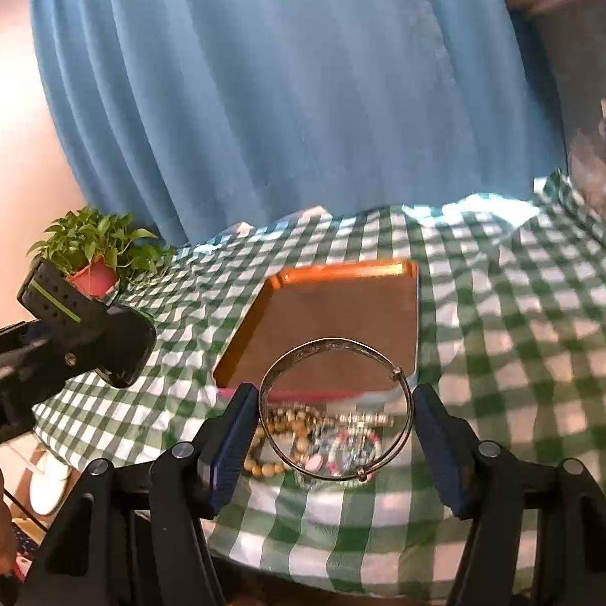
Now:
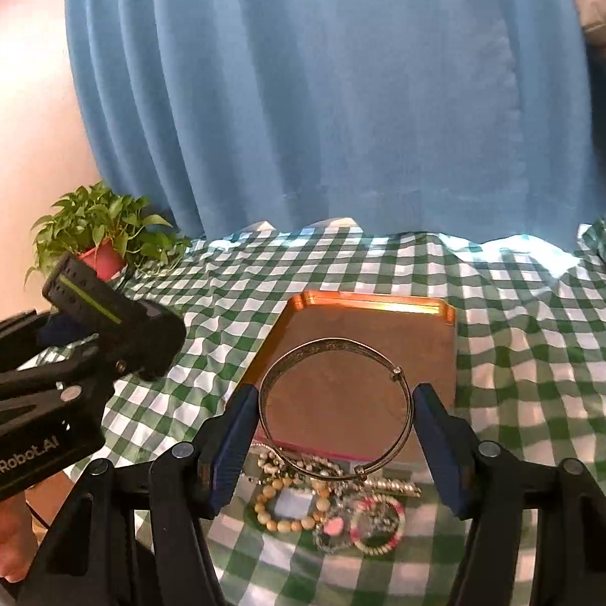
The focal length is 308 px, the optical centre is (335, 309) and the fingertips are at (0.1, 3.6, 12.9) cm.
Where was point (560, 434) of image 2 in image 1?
[531, 356]
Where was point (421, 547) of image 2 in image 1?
[400, 476]
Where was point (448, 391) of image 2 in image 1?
[413, 333]
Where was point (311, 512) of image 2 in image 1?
[292, 453]
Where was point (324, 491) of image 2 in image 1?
[302, 432]
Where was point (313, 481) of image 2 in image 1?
[291, 422]
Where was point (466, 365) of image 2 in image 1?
[430, 308]
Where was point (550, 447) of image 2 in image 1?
[522, 368]
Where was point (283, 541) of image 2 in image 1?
[269, 485]
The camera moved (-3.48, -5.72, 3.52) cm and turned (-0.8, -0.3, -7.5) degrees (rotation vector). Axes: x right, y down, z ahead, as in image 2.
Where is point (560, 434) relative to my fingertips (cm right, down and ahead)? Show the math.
In image 1: (531, 356)
Lens distortion: too large to triangulate
Estimated depth ≈ 23.3 cm
Right of the camera ≈ 23.0 cm
Down from the camera ≈ 12.8 cm
From the fingertips = (right, down, depth) - fingertips = (23.0, 12.8, 23.3) - (0.1, 3.6, 12.9) = (22.9, 9.2, 10.4) cm
Between the fingers? no
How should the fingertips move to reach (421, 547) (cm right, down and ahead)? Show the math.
In image 1: (400, 476)
Lens distortion: too large to triangulate
Estimated depth ≈ 19.3 cm
Right of the camera ≈ 7.2 cm
Down from the camera ≈ 20.0 cm
From the fingertips = (right, down, depth) - fingertips = (7.2, 20.0, 19.3) - (0.1, 3.6, 12.9) = (7.1, 16.4, 6.4) cm
Between the fingers? no
